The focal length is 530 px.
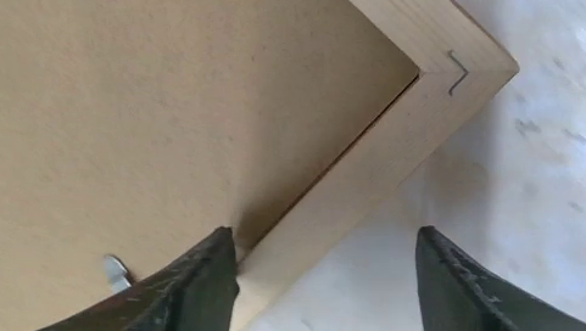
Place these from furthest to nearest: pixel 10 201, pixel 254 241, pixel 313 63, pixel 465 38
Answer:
pixel 10 201 → pixel 254 241 → pixel 313 63 → pixel 465 38

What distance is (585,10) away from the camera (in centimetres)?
12.0

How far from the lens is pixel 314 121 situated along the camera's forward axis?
148mm

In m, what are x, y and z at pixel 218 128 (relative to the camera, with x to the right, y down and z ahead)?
(-0.022, -0.011, 0.159)

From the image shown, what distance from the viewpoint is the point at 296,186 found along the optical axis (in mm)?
156

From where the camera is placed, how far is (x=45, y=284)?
203 millimetres

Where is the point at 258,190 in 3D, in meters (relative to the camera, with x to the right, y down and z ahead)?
(-0.010, 0.008, 0.160)

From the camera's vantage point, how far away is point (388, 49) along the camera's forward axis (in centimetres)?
13.5

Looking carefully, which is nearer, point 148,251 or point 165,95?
point 165,95

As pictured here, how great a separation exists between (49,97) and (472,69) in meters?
0.131

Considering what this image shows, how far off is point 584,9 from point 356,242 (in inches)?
3.48

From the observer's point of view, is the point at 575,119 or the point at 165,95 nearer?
the point at 575,119

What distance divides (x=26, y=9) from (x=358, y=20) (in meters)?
0.103

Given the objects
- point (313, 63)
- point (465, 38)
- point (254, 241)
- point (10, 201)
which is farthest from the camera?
point (10, 201)

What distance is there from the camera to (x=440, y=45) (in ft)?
0.400

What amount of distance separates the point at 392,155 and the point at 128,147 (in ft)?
0.281

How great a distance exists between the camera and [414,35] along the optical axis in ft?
0.405

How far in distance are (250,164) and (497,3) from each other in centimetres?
8.2

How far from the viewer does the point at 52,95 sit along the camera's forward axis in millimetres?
174

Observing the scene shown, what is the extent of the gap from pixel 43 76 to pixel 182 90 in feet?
0.160

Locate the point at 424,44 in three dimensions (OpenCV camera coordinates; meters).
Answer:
(0.031, -0.029, 0.123)

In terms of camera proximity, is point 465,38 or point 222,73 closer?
point 465,38

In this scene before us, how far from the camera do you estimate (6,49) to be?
0.570ft
